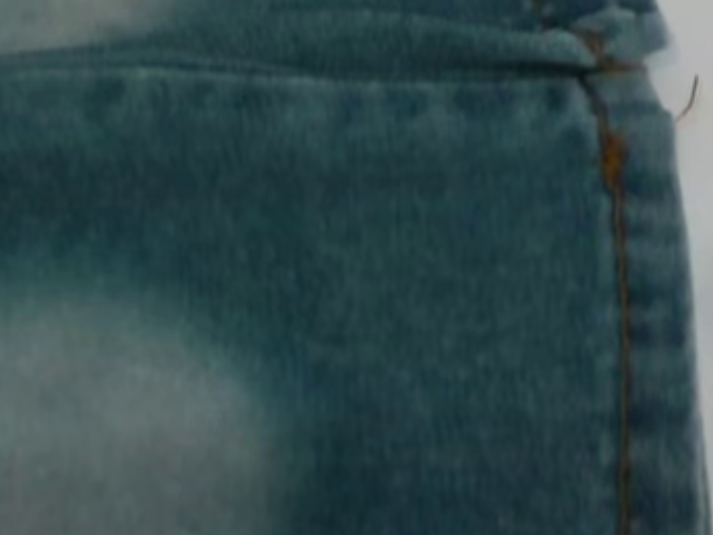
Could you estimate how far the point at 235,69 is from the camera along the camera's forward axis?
0.251 meters

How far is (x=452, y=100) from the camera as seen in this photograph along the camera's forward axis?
0.251 metres

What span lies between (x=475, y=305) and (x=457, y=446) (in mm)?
28

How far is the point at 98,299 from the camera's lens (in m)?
0.262

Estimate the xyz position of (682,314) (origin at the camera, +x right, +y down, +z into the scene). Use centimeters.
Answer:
(6.2, 0.9, 24.2)

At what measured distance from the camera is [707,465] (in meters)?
0.236

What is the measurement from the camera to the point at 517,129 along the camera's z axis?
0.824ft

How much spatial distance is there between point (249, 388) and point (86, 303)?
41mm

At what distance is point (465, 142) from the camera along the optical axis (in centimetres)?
25.2

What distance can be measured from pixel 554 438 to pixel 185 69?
4.00 inches

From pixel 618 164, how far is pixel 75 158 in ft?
0.356

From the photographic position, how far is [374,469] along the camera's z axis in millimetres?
241

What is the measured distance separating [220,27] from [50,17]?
0.063m

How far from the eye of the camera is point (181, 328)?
0.846ft

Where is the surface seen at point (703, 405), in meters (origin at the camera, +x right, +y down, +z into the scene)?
(0.065, 0.026, 0.240)

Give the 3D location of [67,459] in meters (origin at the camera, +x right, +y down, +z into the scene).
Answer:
(-0.058, 0.038, 0.252)

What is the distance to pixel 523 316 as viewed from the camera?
24.7 cm

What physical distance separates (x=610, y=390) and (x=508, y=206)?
4.1cm
